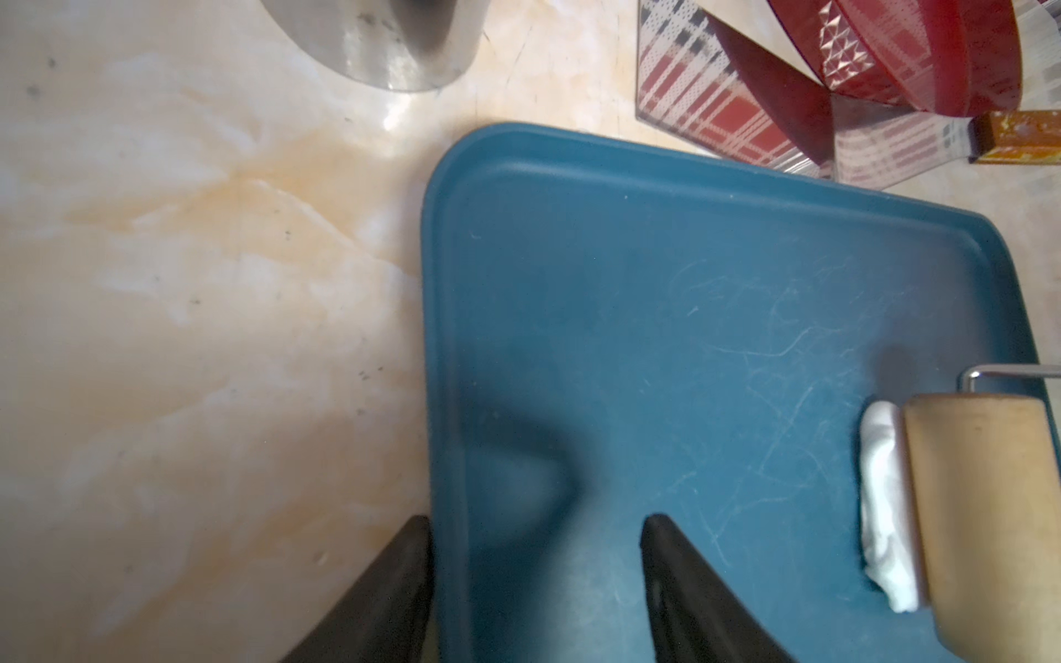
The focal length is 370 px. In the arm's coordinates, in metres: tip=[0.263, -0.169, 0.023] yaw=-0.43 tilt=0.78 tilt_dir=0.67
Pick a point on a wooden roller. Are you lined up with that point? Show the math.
Wooden roller: at (974, 588)
Where the gripper would land if it went straight down: (519, 525)
Gap right in the picture ≈ 0.173 m
Gap up in the picture ≈ -0.033 m
Picture right, in the arm's axes = (cos(yaw), sin(yaw)) = (cos(-0.43), sin(-0.43)) = (0.909, -0.417)
Picture up, in the arm's axes = (-sin(yaw), cos(yaw)) = (0.417, 0.909)
Move = gap right × picture right + gap up × picture up = 0.173 × (0.909, -0.417) + (-0.033) × (0.417, 0.909) = (0.143, -0.102) m
Target = tip + move = (0.263, -0.169) + (0.143, -0.102) = (0.406, -0.271) m
Length of the move = √(0.143² + (-0.102)²) = 0.176 m
Lined up (within 0.02 m)? 0.176 ≥ 0.02, so no
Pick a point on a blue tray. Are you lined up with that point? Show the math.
Blue tray: at (676, 311)
Where the gripper would land if it went straight down: (519, 525)
Gap right in the picture ≈ 0.061 m
Gap up in the picture ≈ 0.063 m
Picture right, in the arm's axes = (cos(yaw), sin(yaw)) = (cos(-0.43), sin(-0.43)) = (0.909, -0.417)
Picture up, in the arm's axes = (-sin(yaw), cos(yaw)) = (0.417, 0.909)
Move = gap right × picture right + gap up × picture up = 0.061 × (0.909, -0.417) + 0.063 × (0.417, 0.909) = (0.082, 0.032) m
Target = tip + move = (0.263, -0.169) + (0.082, 0.032) = (0.345, -0.137) m
Length of the move = √(0.082² + 0.032²) = 0.088 m
Lined up (within 0.02 m)? 0.088 ≥ 0.02, so no
